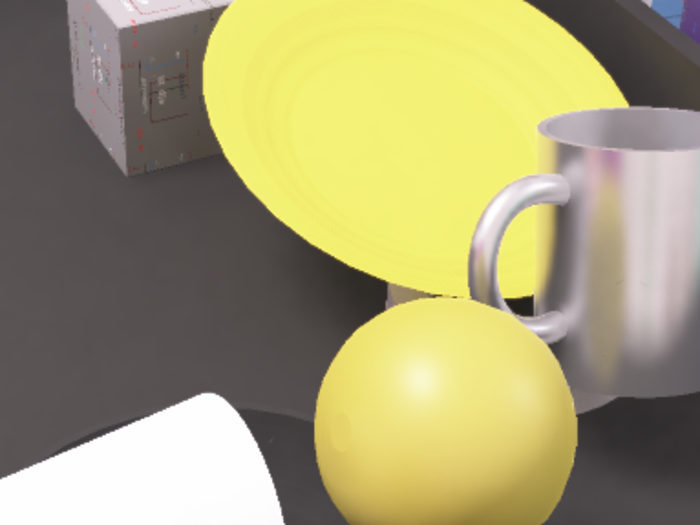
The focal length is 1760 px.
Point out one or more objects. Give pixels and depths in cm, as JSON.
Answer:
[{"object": "mug", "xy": [627, 247], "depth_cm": 56.7}, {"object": "plate", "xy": [393, 110], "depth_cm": 71.3}]

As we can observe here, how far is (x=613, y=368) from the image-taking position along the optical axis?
580 mm

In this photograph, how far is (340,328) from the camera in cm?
68.0

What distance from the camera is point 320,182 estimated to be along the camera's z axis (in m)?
0.676

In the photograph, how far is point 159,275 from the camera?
0.704 m

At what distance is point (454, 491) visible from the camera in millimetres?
482

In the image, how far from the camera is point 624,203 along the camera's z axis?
563mm

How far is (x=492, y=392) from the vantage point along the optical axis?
48.4 cm

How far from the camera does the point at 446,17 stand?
29.26 inches
